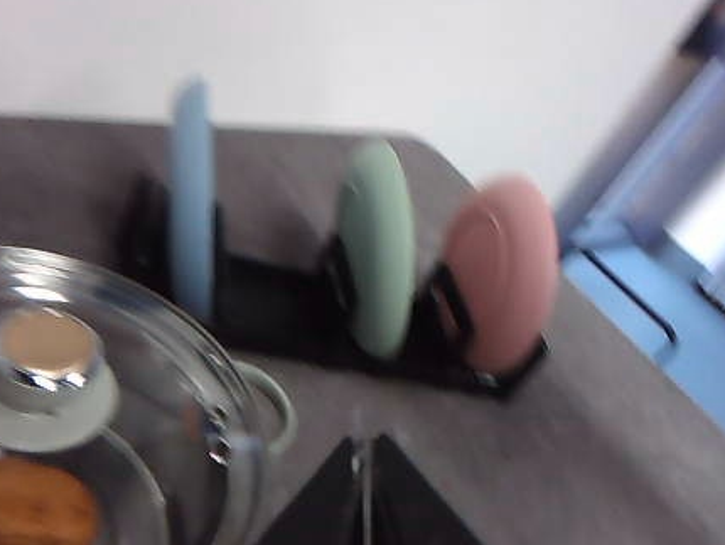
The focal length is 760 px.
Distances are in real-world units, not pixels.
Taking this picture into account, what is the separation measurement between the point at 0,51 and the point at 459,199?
633 millimetres

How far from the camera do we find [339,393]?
0.69m

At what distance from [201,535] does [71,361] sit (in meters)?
0.12

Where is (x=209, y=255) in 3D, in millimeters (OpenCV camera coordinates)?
(-110, -12, 555)

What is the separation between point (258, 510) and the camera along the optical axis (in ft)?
1.27

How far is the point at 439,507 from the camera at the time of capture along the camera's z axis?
0.282 ft

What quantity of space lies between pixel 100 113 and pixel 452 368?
1.570ft

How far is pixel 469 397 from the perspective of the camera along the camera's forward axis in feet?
2.53

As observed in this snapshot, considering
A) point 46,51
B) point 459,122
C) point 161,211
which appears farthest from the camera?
point 459,122

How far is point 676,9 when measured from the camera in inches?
58.69

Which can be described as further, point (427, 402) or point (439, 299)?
point (439, 299)

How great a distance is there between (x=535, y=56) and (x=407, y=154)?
323mm

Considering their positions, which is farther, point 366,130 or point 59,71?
point 366,130

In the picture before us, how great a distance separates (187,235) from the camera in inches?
21.28

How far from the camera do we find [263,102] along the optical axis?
3.276ft

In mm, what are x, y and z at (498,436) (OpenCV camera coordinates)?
(132, 159, 743)

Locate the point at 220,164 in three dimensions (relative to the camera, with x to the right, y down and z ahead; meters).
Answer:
(-0.167, -0.126, 0.899)

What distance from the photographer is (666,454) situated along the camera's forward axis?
851mm

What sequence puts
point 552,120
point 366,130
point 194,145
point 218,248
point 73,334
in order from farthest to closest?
point 552,120 → point 366,130 → point 218,248 → point 194,145 → point 73,334

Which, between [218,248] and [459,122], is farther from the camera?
[459,122]

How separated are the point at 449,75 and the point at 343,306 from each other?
62.8cm

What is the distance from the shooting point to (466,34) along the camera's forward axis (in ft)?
3.78

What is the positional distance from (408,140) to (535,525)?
0.70m
